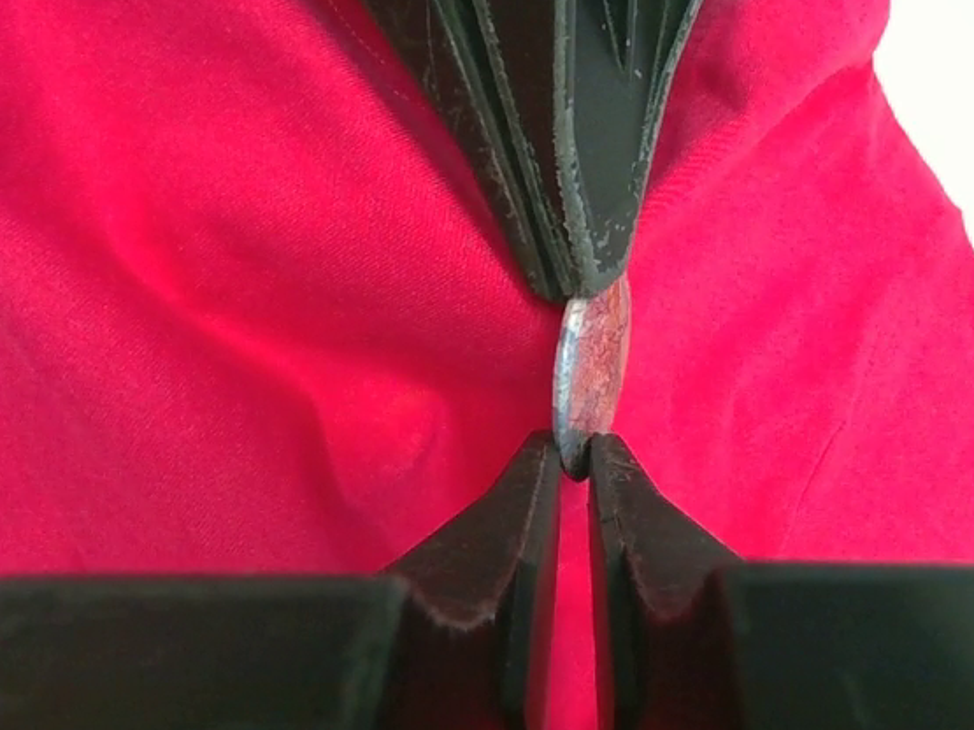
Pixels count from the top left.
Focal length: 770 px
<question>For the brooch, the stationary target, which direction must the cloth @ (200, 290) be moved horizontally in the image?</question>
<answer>right</answer>
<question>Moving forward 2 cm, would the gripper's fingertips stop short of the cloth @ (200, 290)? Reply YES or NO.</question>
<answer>YES</answer>
